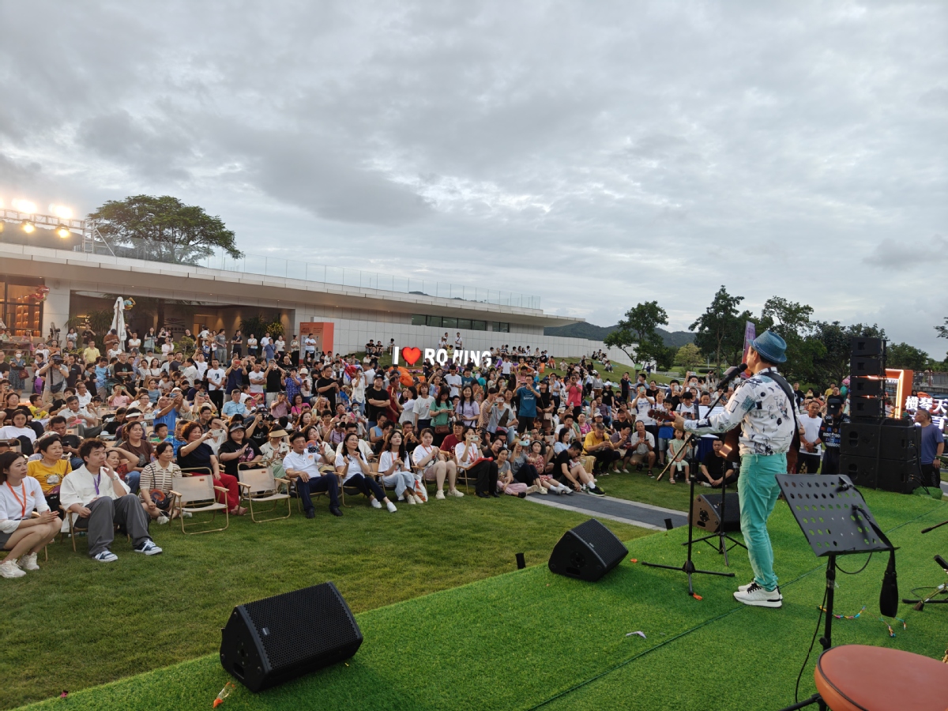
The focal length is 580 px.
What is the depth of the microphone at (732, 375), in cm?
433.6
